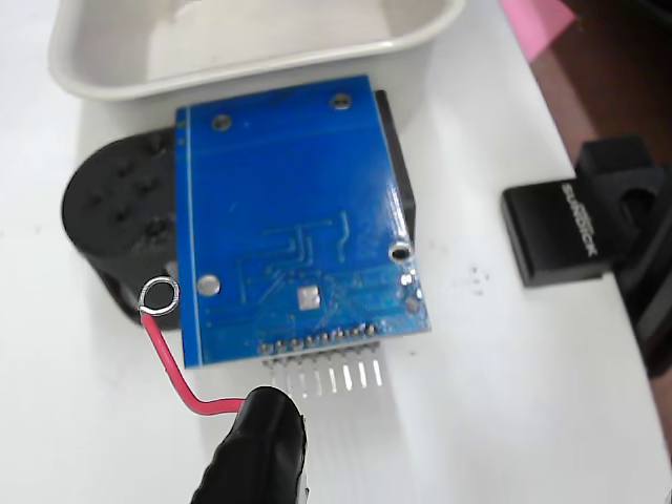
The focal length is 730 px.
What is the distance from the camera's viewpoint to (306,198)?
258 mm

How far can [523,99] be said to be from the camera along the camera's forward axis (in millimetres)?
375

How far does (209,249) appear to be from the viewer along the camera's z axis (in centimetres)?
25.3

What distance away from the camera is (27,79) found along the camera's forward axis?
15.87 inches

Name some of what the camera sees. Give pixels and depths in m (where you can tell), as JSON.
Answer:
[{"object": "blue circuit board", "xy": [289, 198], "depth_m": 0.259}, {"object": "black block", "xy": [555, 237], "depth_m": 0.315}, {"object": "ring terminal", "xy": [162, 296]}, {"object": "red wire", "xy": [172, 373]}, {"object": "white tray", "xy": [253, 63]}]

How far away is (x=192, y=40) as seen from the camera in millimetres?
406

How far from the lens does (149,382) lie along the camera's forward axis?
306 mm

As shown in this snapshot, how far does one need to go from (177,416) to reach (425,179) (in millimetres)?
163

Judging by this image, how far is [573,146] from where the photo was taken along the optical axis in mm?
364

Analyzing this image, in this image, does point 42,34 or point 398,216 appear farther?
point 42,34

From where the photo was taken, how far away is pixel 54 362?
31.2 cm

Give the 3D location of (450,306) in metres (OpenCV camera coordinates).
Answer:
(0.042, 0.023, 0.318)

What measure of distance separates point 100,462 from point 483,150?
0.24 m

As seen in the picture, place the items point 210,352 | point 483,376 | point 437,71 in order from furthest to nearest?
point 437,71 → point 483,376 → point 210,352

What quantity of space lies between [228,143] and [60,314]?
12.8cm

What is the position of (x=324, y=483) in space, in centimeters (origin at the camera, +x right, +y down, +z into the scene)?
(-1.2, 9.4, 28.3)

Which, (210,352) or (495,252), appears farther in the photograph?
(495,252)

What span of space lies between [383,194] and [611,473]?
0.15 metres
